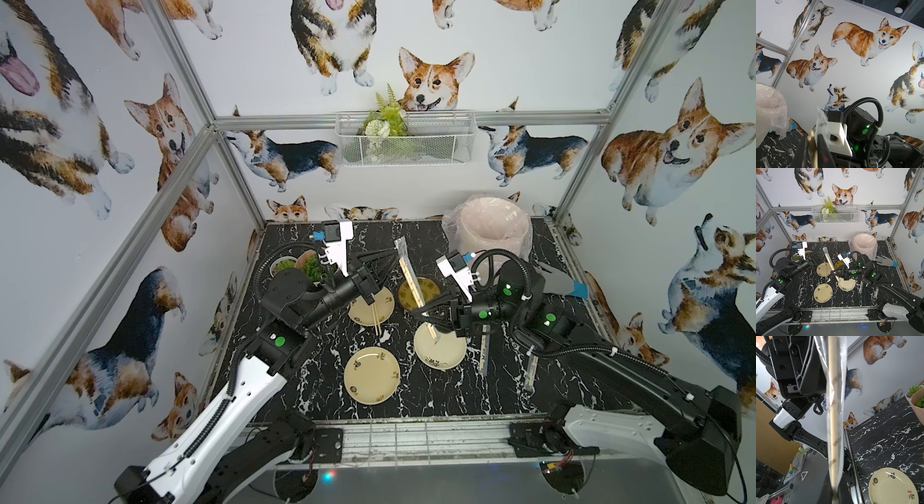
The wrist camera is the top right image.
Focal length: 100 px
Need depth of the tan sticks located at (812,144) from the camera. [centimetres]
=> 8.4
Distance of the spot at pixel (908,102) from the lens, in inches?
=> 27.6
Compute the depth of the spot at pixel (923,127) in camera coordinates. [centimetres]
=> 69.1
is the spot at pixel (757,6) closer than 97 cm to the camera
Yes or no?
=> yes
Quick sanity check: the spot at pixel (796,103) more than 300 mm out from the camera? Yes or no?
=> yes
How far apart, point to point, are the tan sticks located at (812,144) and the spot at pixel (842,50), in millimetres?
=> 722
